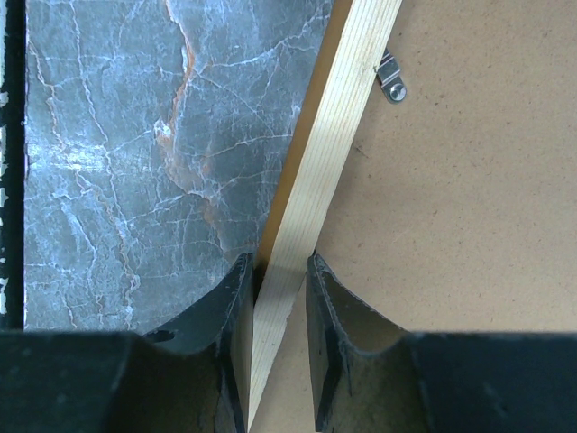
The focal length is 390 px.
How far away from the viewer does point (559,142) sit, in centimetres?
approx. 15.6 centimetres

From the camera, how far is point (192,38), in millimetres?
approx. 126 millimetres

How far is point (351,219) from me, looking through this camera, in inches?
approx. 5.9 inches

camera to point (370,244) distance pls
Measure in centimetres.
approx. 15.5 centimetres

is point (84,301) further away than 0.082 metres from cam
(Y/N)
Y

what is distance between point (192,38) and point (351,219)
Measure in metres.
approx. 0.084 metres

